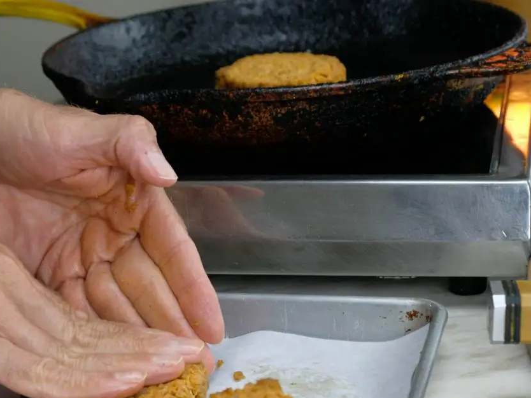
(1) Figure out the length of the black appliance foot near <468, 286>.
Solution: I'd guess 2.3 centimetres.
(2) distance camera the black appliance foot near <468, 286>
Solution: 74.0 centimetres.
